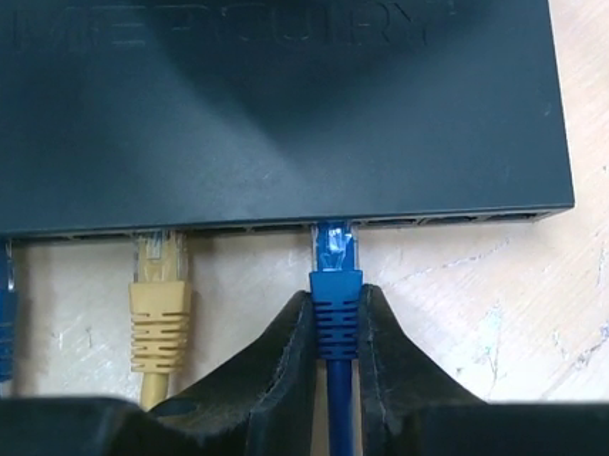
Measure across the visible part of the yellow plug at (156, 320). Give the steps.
Actual size: about 1.3 cm
Edges: (133, 320), (189, 320)
Apparent size = 189 - 133 = 56 px
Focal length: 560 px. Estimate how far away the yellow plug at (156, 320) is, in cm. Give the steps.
Distance = focal length * actual size / apparent size = 560 * 1.3 / 56 = 13.0 cm
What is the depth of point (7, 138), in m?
0.129
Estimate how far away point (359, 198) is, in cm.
13.6
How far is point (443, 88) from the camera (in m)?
0.142
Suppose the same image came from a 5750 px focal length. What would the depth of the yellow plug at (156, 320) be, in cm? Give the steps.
Distance = focal length * actual size / apparent size = 5750 * 1.3 / 56 = 133.5 cm
